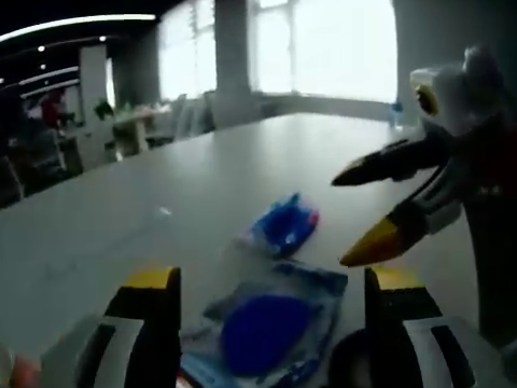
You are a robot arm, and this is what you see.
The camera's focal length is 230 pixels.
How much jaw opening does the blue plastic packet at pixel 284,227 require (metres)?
Approx. 0.076 m.
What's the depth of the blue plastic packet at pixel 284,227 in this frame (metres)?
Approx. 0.375 m.
